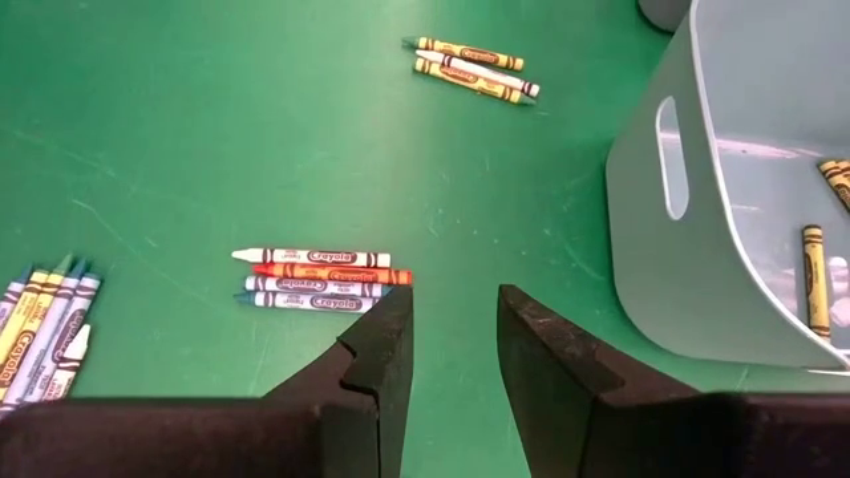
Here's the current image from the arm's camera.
Explaining to a person looking back at the camera: is the pale crayon @ column 260, row 256 on their left or right relative to the yellow-green crayon @ column 813, row 234?

right

To stop the pale crayon @ column 260, row 256 from being pushed sideways into the yellow crayon @ column 426, row 67, which side of the pale crayon @ column 260, row 256 should a stopper go on, left or right, as the camera sees it?

right

To stack the yellow crayon @ column 426, row 67 on top of the yellow-green crayon @ column 813, row 234, which way across the picture must the yellow crayon @ column 426, row 67 be moved, right or left?

right

